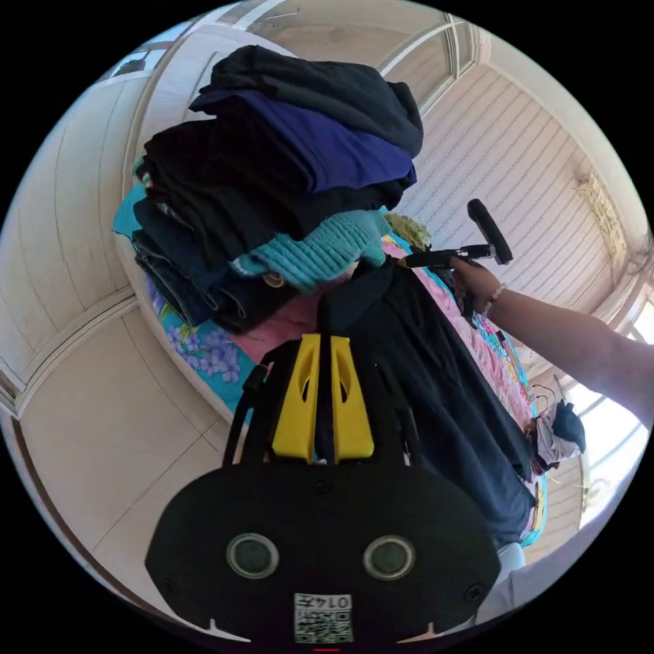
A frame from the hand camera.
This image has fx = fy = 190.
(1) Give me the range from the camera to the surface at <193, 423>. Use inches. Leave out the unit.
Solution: 22.7
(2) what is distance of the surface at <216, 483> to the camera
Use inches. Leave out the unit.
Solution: 1.7
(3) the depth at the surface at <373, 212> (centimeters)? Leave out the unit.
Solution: 28.1
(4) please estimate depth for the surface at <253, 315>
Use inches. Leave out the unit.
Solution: 8.6
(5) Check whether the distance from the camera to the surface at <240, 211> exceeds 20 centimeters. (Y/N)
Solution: N.
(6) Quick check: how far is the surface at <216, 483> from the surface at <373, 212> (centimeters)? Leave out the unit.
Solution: 36.3
